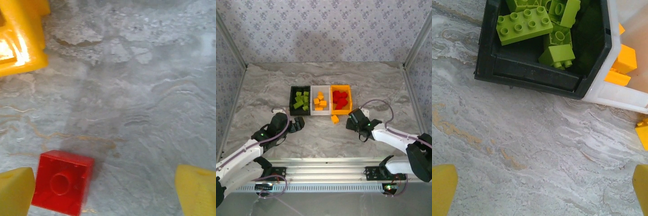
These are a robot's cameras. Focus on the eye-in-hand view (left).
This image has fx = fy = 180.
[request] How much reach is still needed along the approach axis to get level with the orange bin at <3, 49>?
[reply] around 3.7cm
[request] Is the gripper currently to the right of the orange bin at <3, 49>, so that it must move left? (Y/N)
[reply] Y
